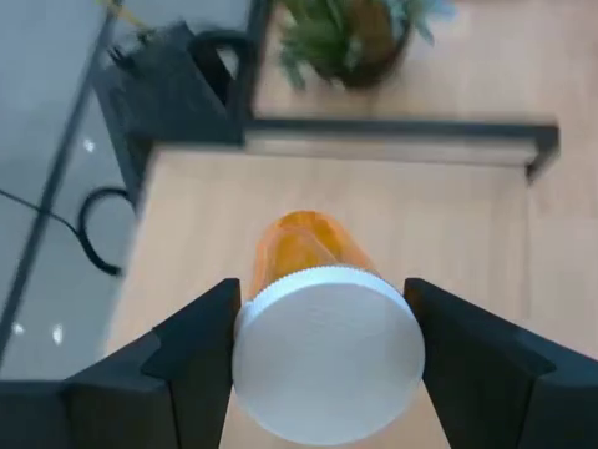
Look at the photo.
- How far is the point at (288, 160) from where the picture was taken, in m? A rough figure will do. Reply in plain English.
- The camera is separated from the point at (288, 160) by 0.21 metres.
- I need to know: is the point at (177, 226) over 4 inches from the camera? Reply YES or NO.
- YES
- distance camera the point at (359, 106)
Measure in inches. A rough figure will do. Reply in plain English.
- The point at (359, 106) is at a depth of 15 inches.
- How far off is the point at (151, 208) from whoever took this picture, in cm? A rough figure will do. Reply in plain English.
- The point at (151, 208) has a depth from the camera of 22 centimetres.
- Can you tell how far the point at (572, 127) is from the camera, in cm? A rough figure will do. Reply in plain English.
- From where the picture was taken, the point at (572, 127) is about 33 centimetres away.
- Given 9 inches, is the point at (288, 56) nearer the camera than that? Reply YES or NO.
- NO
